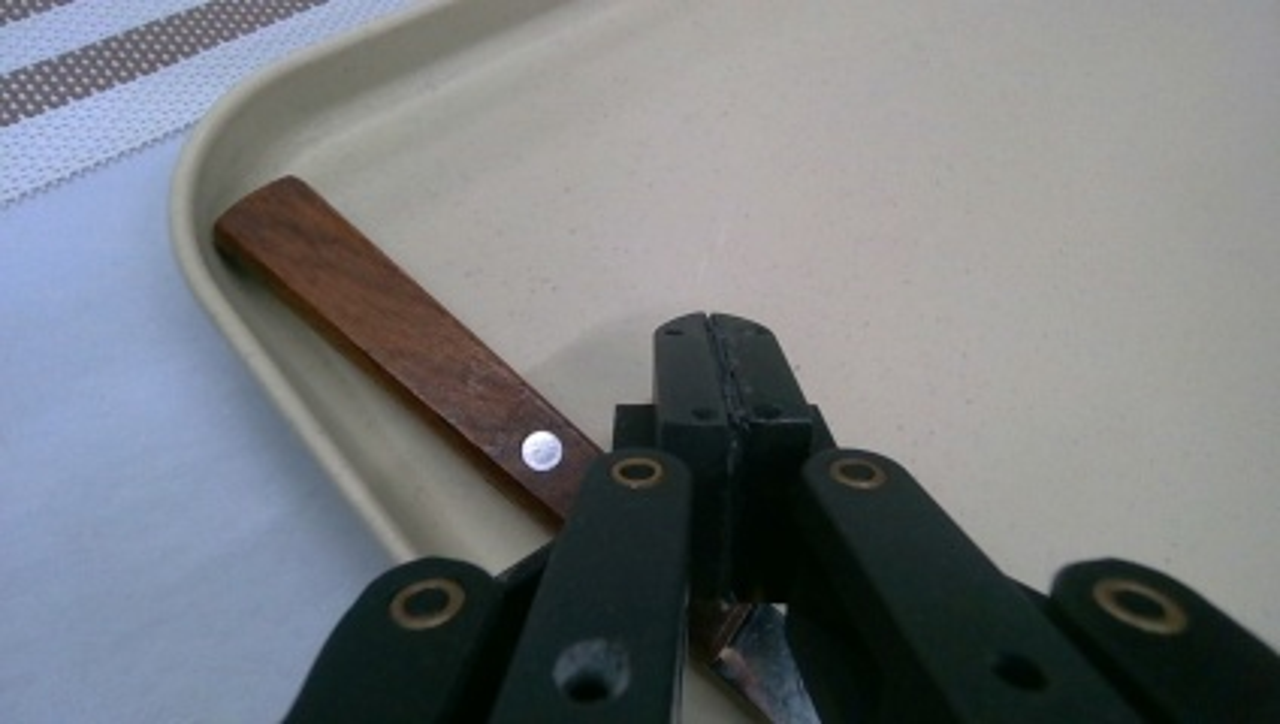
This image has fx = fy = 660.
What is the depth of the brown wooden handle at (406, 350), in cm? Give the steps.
Real size ≈ 1.4 cm
Endpoints: (380, 381), (443, 308)
Apparent size = √((443 − 380)² + (381 − 308)²) = 96 px
Depth = focal length × real size / apparent size = 660 × 1.4 / 96 = 9.6 cm
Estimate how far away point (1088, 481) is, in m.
0.125
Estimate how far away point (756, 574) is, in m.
0.082
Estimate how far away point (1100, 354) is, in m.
0.137
